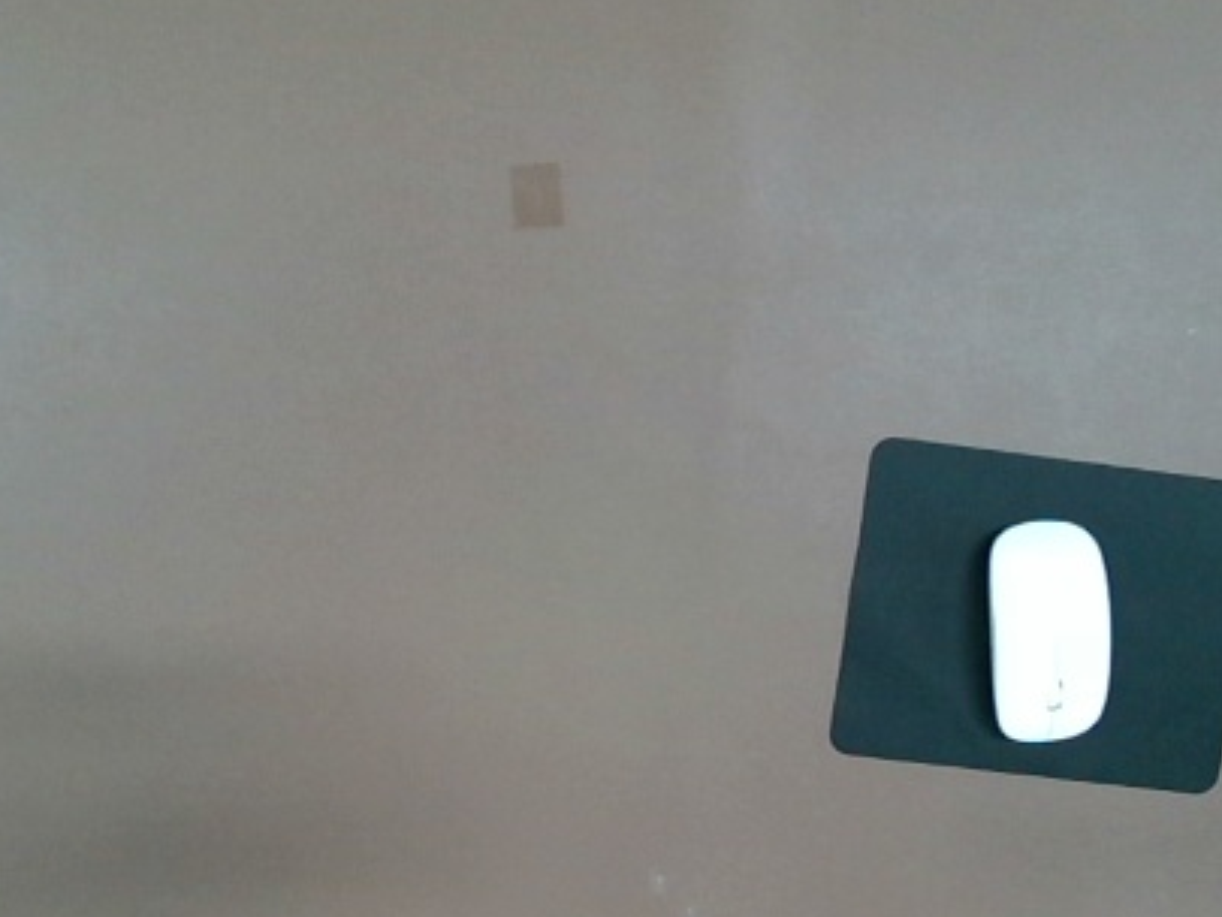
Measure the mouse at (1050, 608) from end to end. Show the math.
True size ≈ 11.0 cm
Edges: (1047, 519), (1055, 739)
Apparent size = √((1055 - 1047)² + (739 - 519)²) = 220 px
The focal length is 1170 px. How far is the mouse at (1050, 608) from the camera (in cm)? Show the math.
Distance = focal length · true size / apparent size = 1170 · 11.0 / 220 = 58.5 cm
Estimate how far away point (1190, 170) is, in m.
0.567
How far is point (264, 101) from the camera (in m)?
0.553
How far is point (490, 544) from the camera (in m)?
0.584
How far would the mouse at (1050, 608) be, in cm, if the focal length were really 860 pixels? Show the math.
Distance = focal length · true size / apparent size = 860 · 11.0 / 220 = 43.0 cm
